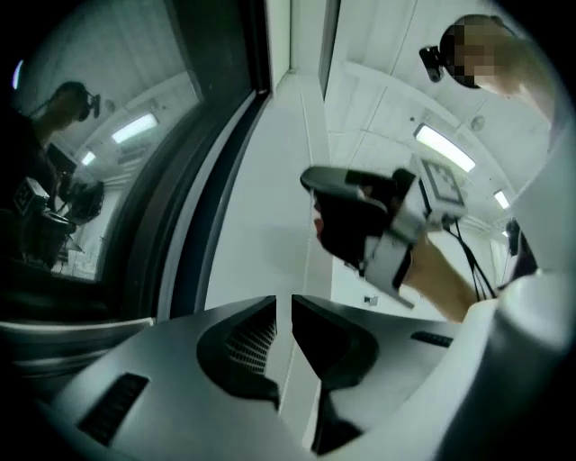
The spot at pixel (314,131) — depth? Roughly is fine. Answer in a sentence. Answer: From the lens, the spot at pixel (314,131) is about 41 centimeters away.
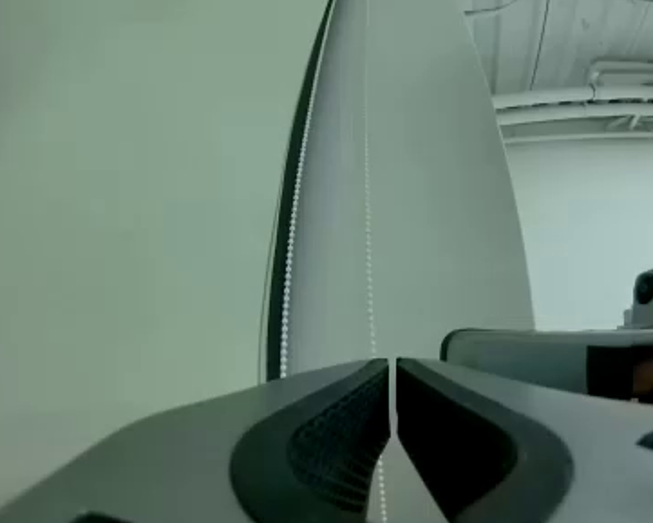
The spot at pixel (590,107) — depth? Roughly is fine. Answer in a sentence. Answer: From the lens, the spot at pixel (590,107) is about 125 centimeters away.
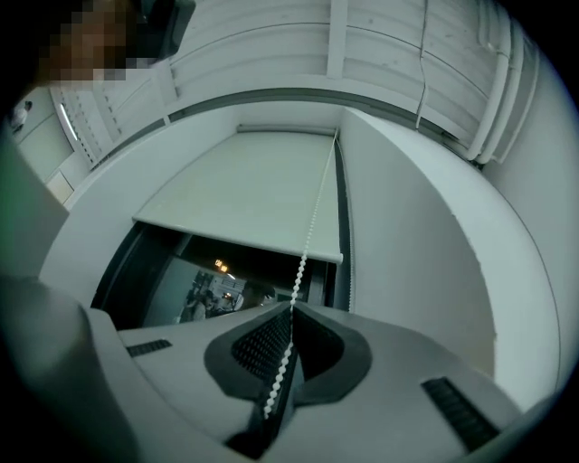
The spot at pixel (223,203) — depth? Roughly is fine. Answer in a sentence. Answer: From the lens, the spot at pixel (223,203) is about 40 centimeters away.
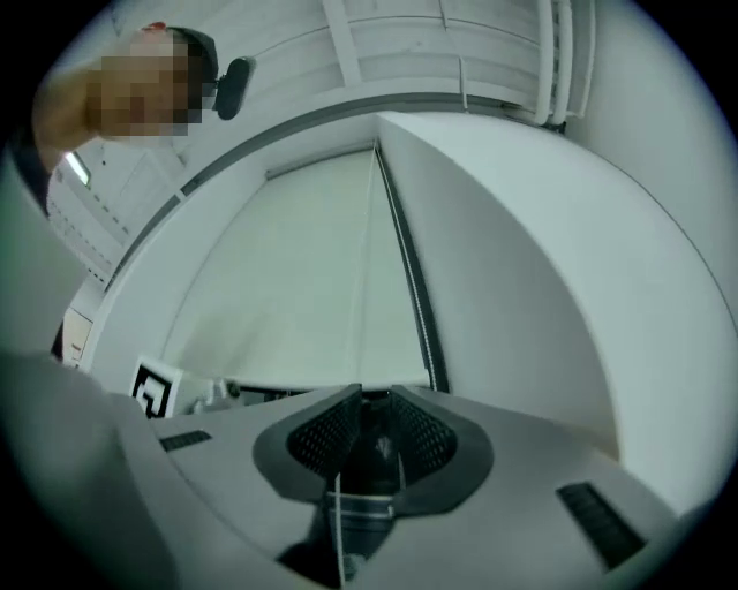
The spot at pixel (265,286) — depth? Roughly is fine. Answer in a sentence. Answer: From the lens, the spot at pixel (265,286) is about 40 centimeters away.
